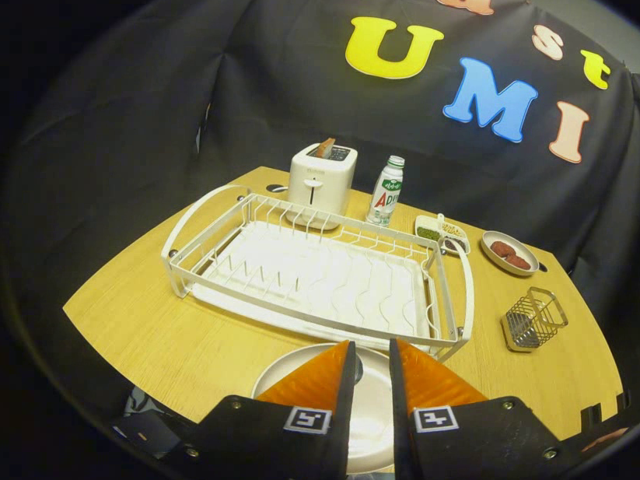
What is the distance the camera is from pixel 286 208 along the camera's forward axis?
1.601ft

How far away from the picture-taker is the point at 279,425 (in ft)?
0.198

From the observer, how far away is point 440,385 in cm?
8.3

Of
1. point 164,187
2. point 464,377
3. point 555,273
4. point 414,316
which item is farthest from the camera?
point 164,187

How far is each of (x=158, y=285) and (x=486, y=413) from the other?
45.6 centimetres

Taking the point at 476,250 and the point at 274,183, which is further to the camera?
the point at 274,183

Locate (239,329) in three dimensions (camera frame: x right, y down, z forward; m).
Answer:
(-0.118, 0.138, 0.323)

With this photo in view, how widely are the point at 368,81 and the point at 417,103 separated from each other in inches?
7.44

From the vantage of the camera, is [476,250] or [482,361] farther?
[476,250]

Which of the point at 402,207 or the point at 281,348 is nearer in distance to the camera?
the point at 281,348

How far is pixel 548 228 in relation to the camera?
71.0 centimetres

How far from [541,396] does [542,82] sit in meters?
1.115

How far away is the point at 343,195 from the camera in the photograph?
1.655 feet

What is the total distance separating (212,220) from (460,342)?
20.42 inches

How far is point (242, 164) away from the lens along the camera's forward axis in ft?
2.915

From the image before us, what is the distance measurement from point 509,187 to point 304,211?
0.775 meters

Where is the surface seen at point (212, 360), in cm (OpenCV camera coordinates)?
(-14.7, 17.1, 27.3)

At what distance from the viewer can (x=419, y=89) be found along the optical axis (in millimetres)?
659

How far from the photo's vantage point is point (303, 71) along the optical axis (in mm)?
684

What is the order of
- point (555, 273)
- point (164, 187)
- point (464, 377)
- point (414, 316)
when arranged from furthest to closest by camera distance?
point (164, 187) → point (555, 273) → point (414, 316) → point (464, 377)

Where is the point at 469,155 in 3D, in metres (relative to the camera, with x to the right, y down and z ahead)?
(0.499, -0.347, 0.727)

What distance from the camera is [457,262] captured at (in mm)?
525

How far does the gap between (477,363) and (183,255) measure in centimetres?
47.0
